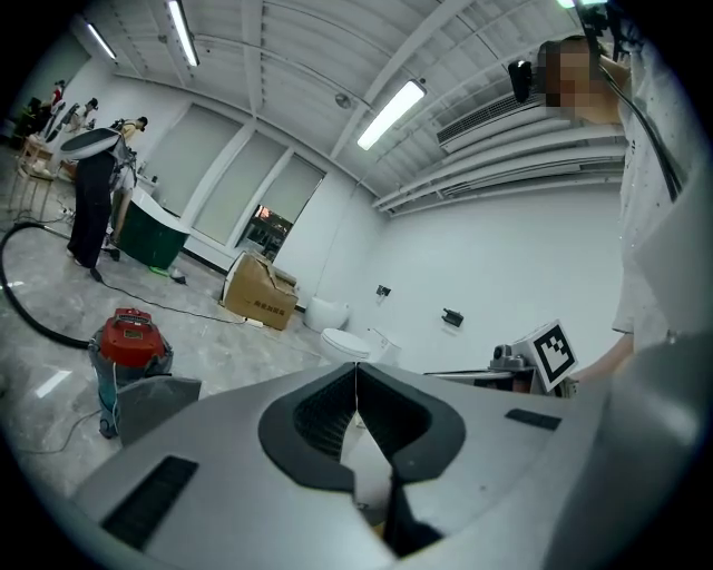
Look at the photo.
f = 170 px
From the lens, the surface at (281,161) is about 2.5 m away.
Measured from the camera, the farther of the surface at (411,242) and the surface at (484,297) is the surface at (411,242).
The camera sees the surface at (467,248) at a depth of 1.5 m.
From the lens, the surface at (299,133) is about 2.3 m away.
